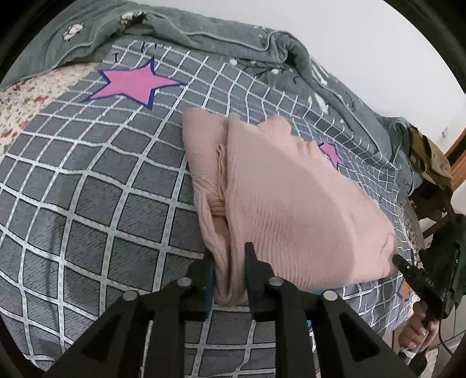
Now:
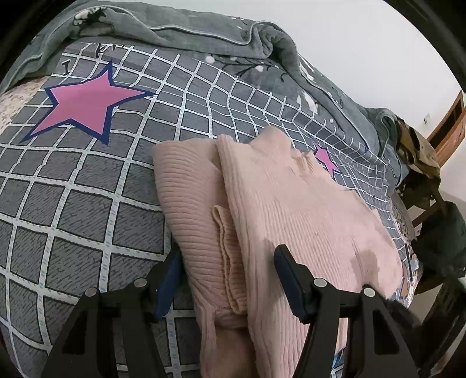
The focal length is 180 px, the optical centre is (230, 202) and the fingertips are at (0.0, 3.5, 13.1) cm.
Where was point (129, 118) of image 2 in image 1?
[167, 98]
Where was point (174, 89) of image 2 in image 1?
[202, 83]
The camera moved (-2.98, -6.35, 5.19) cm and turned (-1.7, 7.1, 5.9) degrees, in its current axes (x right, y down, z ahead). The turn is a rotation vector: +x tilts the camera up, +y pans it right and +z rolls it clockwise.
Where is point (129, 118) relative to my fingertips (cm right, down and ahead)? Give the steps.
Match in image 1: (167, 98)
Lens distortion: too large to triangulate
Estimated depth ~ 16.2 cm
Right of the camera ~ -11.3 cm
Down from the camera ~ -9.4 cm
Offset = (right, down, depth) - fingertips = (-11.3, -9.4, 16.2) - (0.0, 3.5, 13.1) = (-11.3, -12.9, 3.1) cm
Is that point where the fingertips would close? no
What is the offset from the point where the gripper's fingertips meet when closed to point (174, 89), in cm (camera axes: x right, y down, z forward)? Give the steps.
Match in image 1: (202, 83)
Lens distortion: too large to triangulate
Estimated depth ~ 24.3 cm
Right of the camera ~ -9.3 cm
Down from the camera ~ -18.5 cm
Offset = (right, down, depth) - fingertips = (-9.3, -18.5, 24.3) - (0.0, 3.5, 13.1) = (-9.3, -22.0, 11.2) cm
Is that point where the fingertips would close? no
